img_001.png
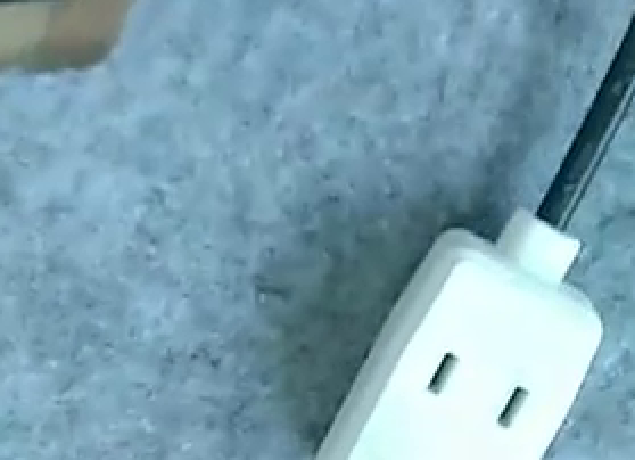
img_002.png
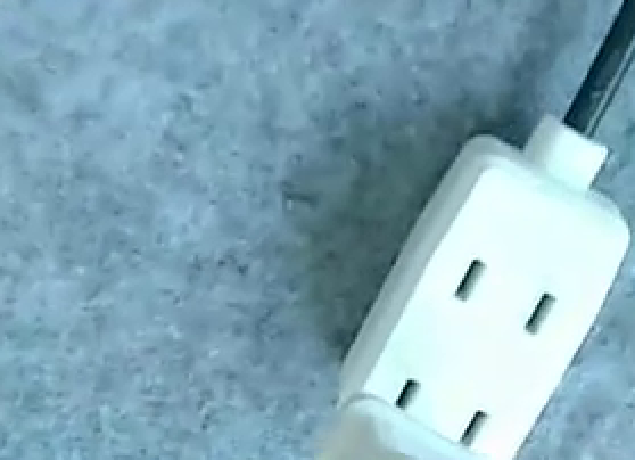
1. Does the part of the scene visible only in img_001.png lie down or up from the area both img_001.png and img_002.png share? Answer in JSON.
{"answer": "up"}
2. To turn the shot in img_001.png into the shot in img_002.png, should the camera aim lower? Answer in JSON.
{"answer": "yes"}
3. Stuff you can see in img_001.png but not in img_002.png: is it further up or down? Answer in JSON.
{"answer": "up"}
